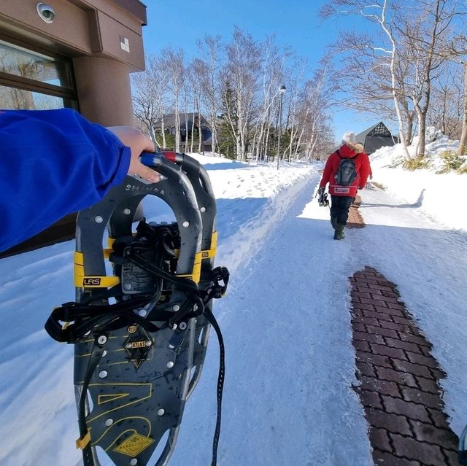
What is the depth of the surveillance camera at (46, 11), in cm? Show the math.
Endpoints: (39, 2), (52, 22)
Actual size: about 33.0 cm
Size in pixels = sqrt((52 - 39)^2 + (22 - 2)^2) = 24 px
Focal length: about 260 px
Distance = focal length * actual size / size in pixels = 260 * 33.0 / 24 = 357.5 cm
